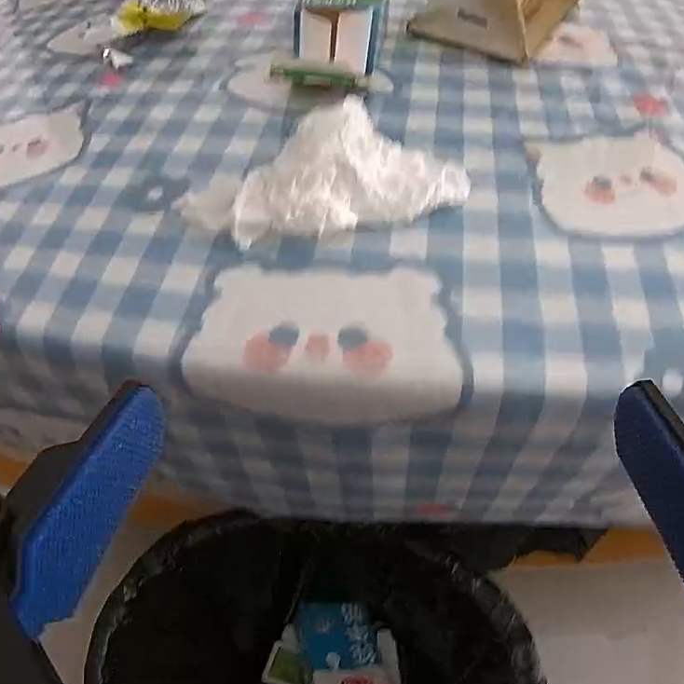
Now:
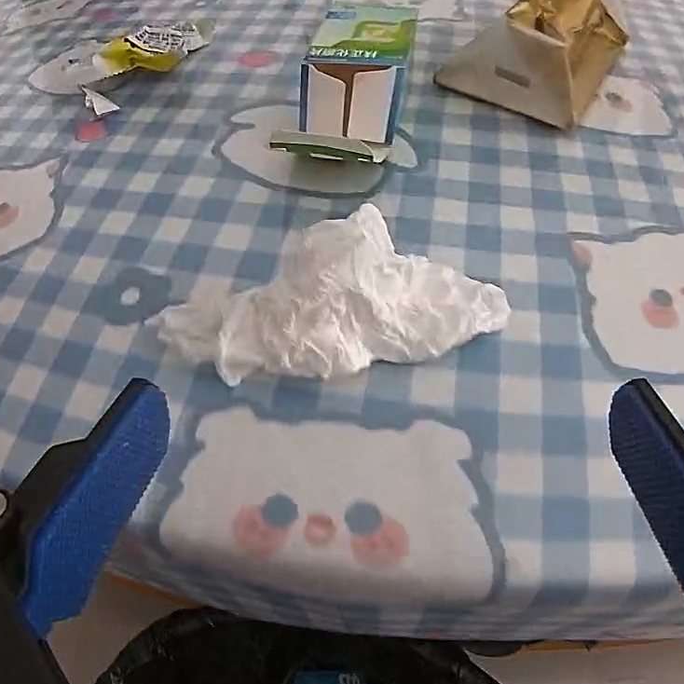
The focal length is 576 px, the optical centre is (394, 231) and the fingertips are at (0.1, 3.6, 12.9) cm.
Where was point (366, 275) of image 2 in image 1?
[351, 147]
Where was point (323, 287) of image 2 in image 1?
[318, 155]
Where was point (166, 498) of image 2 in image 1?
[187, 336]
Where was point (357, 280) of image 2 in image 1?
[344, 151]
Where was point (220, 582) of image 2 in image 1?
[231, 433]
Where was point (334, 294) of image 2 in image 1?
[326, 161]
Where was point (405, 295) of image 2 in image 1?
[384, 168]
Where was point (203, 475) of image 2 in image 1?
[219, 316]
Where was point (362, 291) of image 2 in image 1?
[349, 160]
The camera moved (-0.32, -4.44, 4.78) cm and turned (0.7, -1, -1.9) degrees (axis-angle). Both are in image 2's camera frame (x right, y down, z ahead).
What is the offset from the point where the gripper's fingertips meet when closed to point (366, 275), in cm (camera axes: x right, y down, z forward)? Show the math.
In image 1: (351, 147)
Lens distortion: small
With the camera's turn undone = (351, 147) rotated by (-0.7, 1, 1.9) degrees = (364, 153)
Shift in y = 153 - 275 = -122 px
Pixels from centre = 153 - 231 = -78 px
Depth = (focal length * move down - pixels from centre * move ahead) / shift = (576 * (-4.44) - (-78) * 4.78) / (-122) = (-2557.44 - (-372.84)) / (-122) = -2184.6 / (-122) = 17.9 cm
Right of the camera = (x - centre x) * depth / focal length = (366 - 394) * 17.9 / 576 = -0.9 cm
Down from the camera = (y - centre y) * depth / focal length = (275 - 231) * 17.9 / 576 = 1.4 cm
From the fingertips = (right, down, depth) - fingertips = (-0.9, 1.4, 17.9) - (0.1, 3.6, 12.9) = (-1.0, -2.2, 5.0) cm
Would the fingertips close on that exact spot? no
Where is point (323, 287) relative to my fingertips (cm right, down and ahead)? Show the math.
In image 1: (318, 155)
Lens distortion: small
With the camera's turn undone = (318, 155) rotated by (-0.7, 1, 1.9) degrees = (331, 160)
Shift in y = 160 - 287 = -127 px
Pixels from centre = 160 - 231 = -71 px
Depth = (focal length * move down - pixels from centre * move ahead) / shift = (576 * (-4.44) - (-71) * 4.78) / (-127) = (-2557.44 - (-339.38)) / (-127) = -2218.06 / (-127) = 17.5 cm
Right of the camera = (x - centre x) * depth / focal length = (323 - 394) * 17.5 / 576 = -2.2 cm
Down from the camera = (y - centre y) * depth / focal length = (287 - 231) * 17.5 / 576 = 1.7 cm
From the fingertips = (right, down, depth) - fingertips = (-2.2, 1.7, 17.5) - (0.1, 3.6, 12.9) = (-2.3, -1.9, 4.6) cm
Would the fingertips close on that exact spot? no
